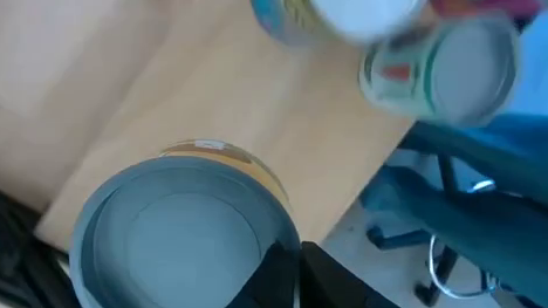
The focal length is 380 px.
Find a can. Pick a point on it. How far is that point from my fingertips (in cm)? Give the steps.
Where the fingertips would meet: pixel (290, 258), depth ≈ 11.0 cm
Can: pixel (437, 75), depth ≈ 22.1 cm
Ahead = object depth - fingertip depth = 22.1 - 11.0 = 11.1 cm
Right of the fingertips ≈ 9.7 cm
Down from the fingertips ≈ -8.8 cm
Straight-line distance = √(ahead² + right² + down²) = √(11.1² + 9.7² + (-8.8)²) = 17.2 cm
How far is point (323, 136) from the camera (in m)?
0.303
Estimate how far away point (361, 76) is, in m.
0.292
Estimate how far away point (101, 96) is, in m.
0.291
